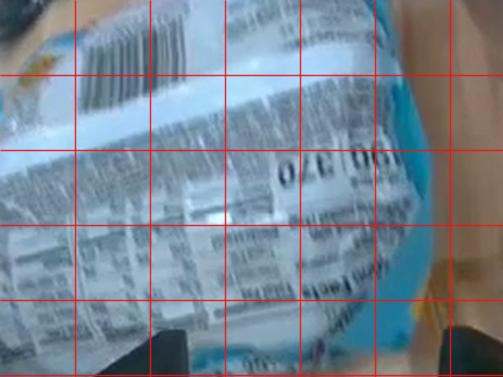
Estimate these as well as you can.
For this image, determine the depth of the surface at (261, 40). 16.1 cm.
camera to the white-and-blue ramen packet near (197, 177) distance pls 15.4 cm.
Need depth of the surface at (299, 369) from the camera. 15.6 cm.
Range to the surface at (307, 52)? 15.5 cm.
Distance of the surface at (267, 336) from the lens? 14.9 cm.
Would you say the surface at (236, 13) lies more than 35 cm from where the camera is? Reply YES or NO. NO.
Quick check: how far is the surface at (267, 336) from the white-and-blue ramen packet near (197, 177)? 3.9 cm.
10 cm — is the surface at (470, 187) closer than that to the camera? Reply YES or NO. NO.
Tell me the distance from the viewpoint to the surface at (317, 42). 15.6 cm.
